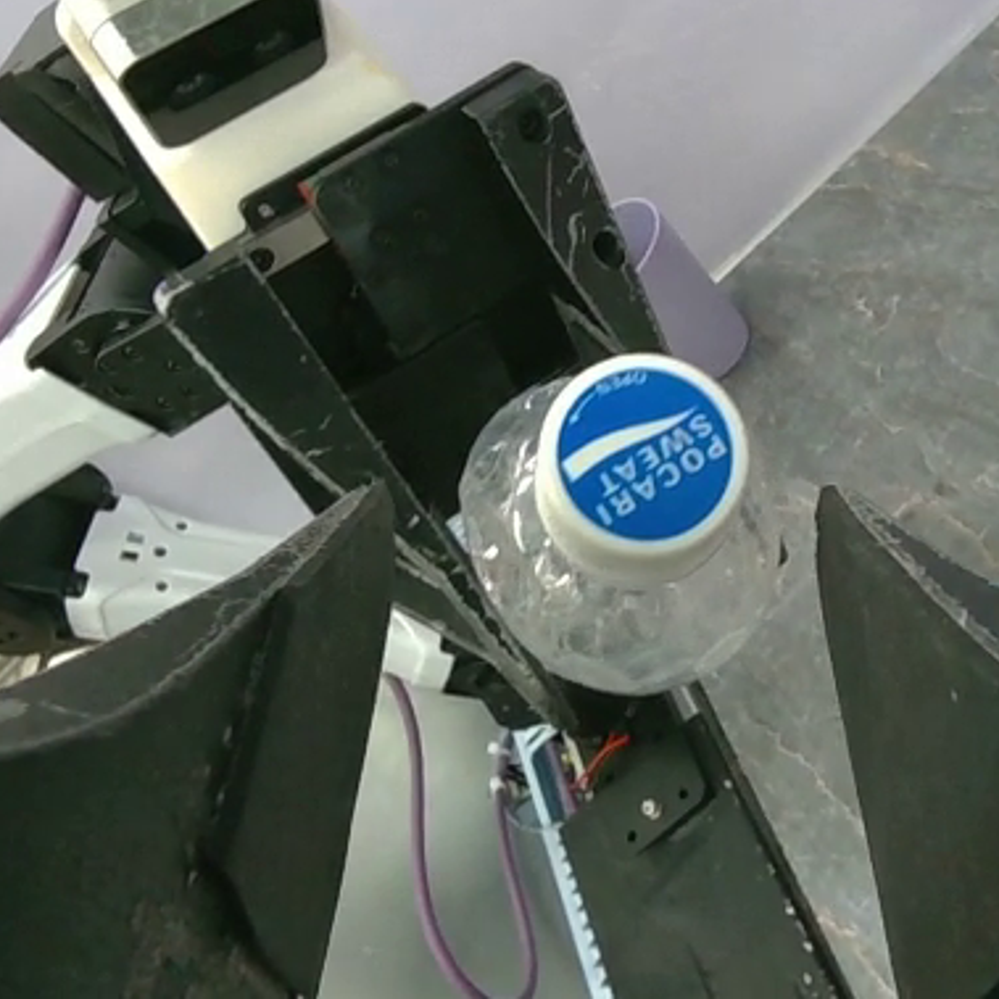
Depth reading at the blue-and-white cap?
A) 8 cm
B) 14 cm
B
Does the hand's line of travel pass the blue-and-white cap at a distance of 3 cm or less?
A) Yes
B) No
A
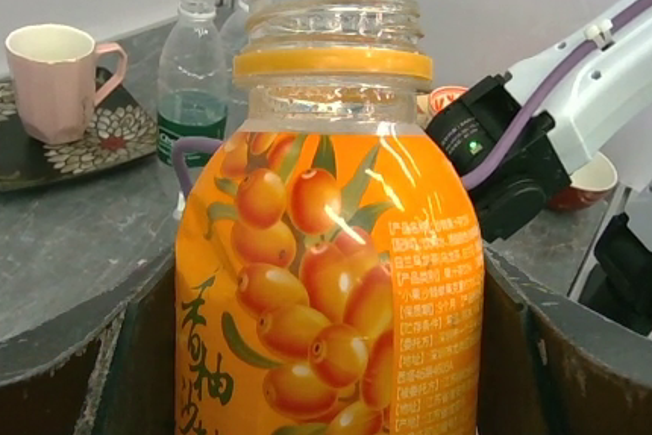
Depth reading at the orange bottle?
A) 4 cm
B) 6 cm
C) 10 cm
C
